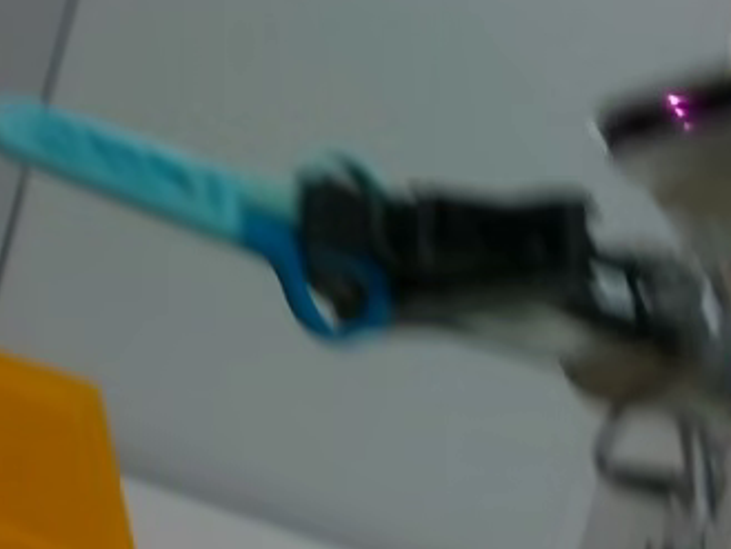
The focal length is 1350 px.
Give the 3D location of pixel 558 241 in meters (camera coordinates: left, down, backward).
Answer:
(-0.064, -0.011, -0.460)

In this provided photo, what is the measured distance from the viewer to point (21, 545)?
1.616 feet

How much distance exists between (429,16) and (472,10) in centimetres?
2.5

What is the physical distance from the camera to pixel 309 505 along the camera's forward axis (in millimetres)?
834

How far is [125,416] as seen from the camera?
859 millimetres

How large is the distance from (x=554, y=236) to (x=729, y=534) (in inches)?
61.15

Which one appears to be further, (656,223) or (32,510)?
(656,223)

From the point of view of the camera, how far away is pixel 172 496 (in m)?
0.826

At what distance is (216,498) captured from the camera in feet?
2.777

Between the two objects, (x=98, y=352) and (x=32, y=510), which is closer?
(x=32, y=510)

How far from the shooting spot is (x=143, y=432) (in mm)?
857

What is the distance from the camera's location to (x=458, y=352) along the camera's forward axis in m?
0.814

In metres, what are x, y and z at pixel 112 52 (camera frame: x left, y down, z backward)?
(0.163, -0.143, -0.858)

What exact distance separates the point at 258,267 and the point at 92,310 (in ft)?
0.379

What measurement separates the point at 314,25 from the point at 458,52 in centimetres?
9.1

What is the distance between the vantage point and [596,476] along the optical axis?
800 millimetres

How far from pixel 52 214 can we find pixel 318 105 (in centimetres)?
19.1

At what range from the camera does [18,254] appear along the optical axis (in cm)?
87.3

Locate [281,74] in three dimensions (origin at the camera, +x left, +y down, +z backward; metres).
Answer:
(0.052, -0.125, -0.836)

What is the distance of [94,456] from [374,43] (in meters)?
0.407
